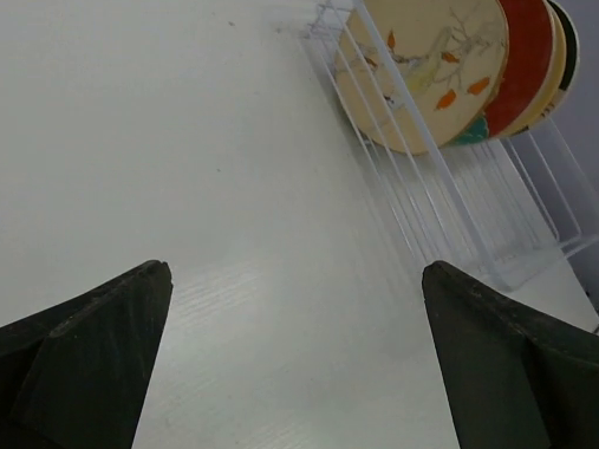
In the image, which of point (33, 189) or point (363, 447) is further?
point (363, 447)

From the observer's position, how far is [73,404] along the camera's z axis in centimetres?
9.4

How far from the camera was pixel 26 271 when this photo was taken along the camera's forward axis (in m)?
0.314

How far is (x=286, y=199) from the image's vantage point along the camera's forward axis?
464 millimetres

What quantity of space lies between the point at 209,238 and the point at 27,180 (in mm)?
142

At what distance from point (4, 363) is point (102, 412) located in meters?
0.038

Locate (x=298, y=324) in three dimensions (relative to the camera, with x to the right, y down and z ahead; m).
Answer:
(-0.001, 0.089, 0.413)

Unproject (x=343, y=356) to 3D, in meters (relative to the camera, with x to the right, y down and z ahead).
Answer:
(0.040, 0.121, 0.426)

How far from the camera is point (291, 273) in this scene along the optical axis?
1.415ft

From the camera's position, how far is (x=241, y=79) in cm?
49.8

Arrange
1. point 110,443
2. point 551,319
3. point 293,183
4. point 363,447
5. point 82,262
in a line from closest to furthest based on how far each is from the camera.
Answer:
point 551,319 < point 110,443 < point 82,262 < point 363,447 < point 293,183

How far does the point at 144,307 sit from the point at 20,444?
5.4 cm

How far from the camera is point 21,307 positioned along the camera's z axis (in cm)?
30.4

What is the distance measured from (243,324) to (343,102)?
0.303m

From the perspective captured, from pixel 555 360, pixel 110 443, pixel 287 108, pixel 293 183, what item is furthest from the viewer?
pixel 287 108

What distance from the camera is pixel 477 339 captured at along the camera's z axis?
10.1 centimetres

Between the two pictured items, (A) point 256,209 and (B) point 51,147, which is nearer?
(B) point 51,147

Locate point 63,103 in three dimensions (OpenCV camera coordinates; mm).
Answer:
(-191, -98, 376)

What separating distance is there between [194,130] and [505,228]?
47.4 centimetres

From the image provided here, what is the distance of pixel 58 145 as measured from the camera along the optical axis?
1.181 feet

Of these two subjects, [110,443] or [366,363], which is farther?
[366,363]

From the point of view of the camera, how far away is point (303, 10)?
612 millimetres

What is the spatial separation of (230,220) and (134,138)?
10.8cm
